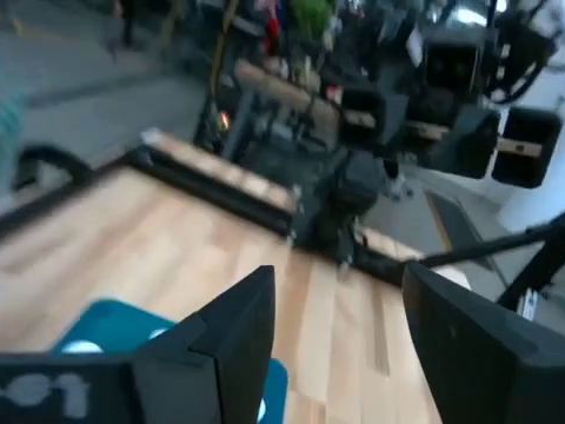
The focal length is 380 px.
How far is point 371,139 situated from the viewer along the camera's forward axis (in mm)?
374

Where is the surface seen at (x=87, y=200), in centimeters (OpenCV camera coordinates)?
(-28.0, -1.6, 56.9)

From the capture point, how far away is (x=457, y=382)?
7.3cm

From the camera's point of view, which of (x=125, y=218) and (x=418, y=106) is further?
(x=125, y=218)

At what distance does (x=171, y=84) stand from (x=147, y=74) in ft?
0.82

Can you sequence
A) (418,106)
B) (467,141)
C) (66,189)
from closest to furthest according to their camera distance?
(467,141), (418,106), (66,189)

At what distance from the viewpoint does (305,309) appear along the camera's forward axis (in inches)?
21.55

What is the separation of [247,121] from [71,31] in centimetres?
312.3

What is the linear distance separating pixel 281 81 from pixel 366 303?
173.5 cm

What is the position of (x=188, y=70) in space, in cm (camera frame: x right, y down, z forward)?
(-116.6, -178.3, 488.6)

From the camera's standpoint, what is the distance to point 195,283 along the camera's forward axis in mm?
510

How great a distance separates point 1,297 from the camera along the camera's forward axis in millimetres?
390

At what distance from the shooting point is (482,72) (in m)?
0.32

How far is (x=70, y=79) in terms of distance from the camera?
10.698 feet

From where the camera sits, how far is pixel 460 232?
3.57m

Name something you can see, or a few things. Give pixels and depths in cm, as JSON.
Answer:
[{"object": "basket", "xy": [124, 328], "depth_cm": 35.5}]

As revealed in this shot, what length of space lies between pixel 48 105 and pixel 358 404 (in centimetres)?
304.4

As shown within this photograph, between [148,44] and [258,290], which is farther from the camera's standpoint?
[148,44]
